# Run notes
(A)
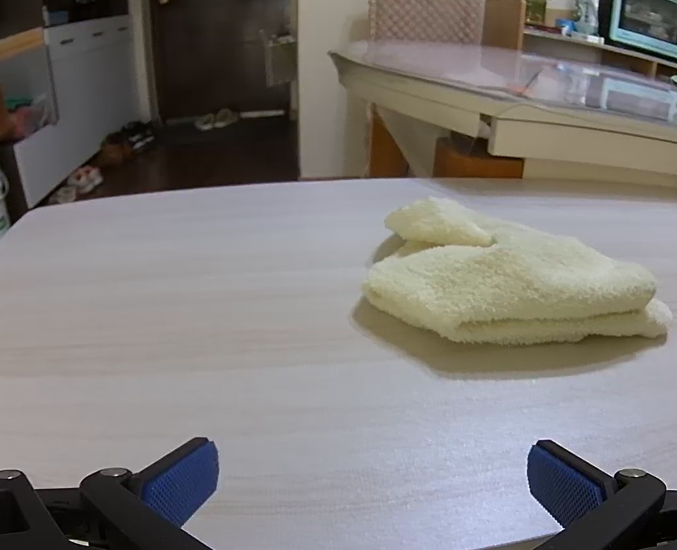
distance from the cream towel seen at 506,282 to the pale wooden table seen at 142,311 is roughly 217 millimetres
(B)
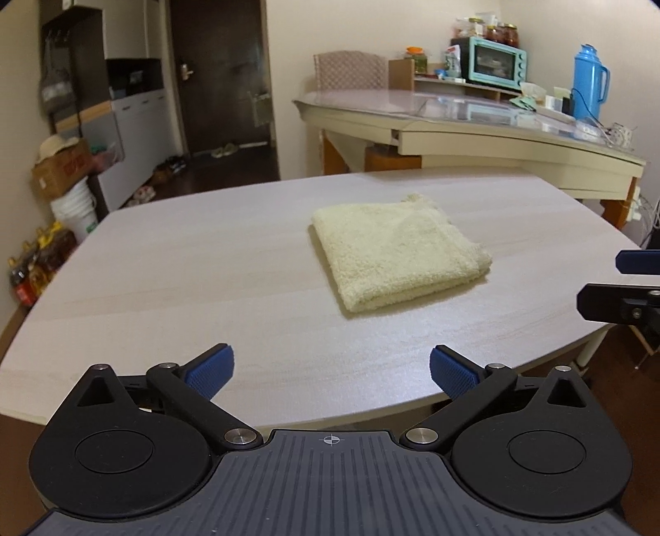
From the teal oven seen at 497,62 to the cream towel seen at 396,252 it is 1931 millimetres.
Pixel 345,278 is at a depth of 232 millimetres.
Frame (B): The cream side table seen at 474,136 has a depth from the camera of 456 millimetres.
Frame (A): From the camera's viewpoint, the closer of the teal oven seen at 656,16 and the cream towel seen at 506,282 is the cream towel.
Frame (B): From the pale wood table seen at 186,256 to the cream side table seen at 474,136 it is 484 millimetres.
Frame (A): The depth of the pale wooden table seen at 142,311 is 289 millimetres.
